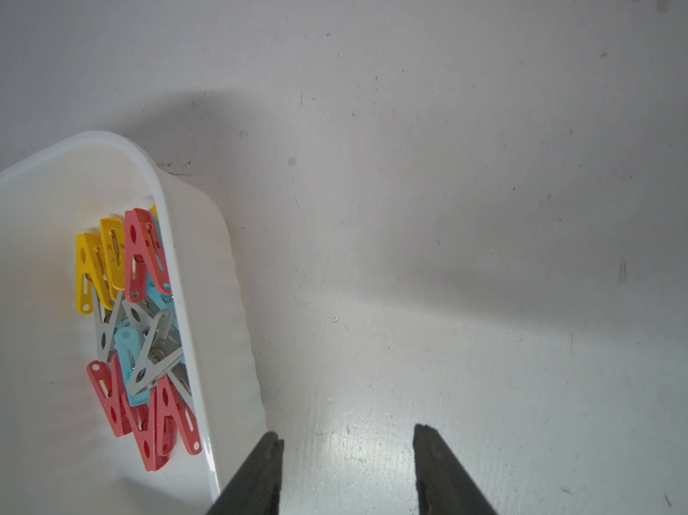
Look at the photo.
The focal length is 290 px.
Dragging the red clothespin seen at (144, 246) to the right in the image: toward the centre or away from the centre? toward the centre
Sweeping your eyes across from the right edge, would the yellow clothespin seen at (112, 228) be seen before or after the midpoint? after
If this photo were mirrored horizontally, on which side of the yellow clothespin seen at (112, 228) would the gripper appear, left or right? left
